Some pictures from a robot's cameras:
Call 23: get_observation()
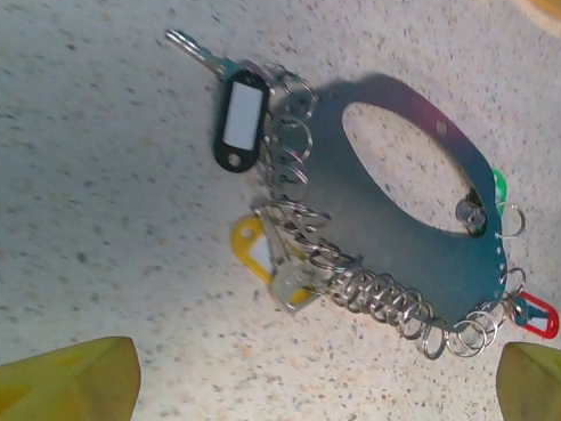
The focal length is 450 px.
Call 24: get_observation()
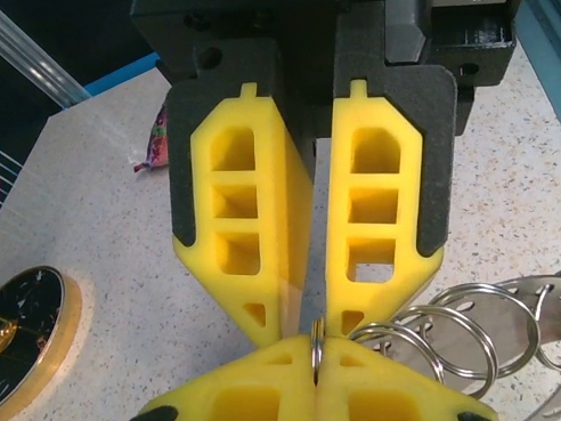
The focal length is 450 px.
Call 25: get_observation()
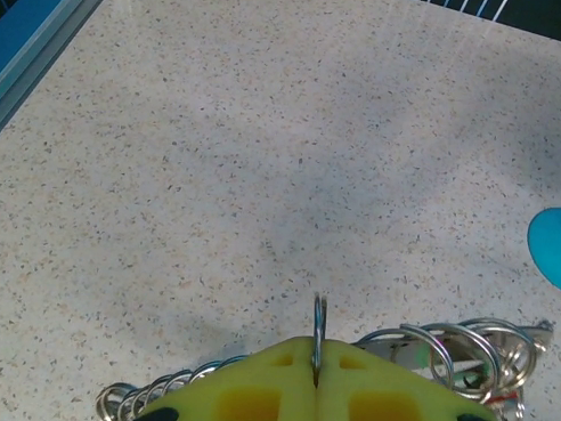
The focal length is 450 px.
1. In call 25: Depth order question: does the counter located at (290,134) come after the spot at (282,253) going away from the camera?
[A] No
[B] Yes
B
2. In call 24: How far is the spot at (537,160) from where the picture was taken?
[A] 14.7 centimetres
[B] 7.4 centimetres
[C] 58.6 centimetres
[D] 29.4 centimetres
D
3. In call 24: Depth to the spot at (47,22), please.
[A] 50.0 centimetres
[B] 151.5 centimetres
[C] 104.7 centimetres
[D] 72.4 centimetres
D
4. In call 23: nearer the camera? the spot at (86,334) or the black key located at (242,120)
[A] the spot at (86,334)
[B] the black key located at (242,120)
A
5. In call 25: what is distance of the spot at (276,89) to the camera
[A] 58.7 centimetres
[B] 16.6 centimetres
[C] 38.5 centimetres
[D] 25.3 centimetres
C
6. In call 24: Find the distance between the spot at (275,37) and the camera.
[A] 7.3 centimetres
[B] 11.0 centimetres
B
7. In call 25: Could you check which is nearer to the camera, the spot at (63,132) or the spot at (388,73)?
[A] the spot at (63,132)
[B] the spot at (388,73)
A
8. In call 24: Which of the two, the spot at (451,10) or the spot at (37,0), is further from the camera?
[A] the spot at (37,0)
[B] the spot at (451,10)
A
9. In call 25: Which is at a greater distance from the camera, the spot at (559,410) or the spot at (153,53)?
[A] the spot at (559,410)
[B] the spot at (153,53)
B
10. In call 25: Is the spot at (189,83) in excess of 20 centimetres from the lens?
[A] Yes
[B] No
A
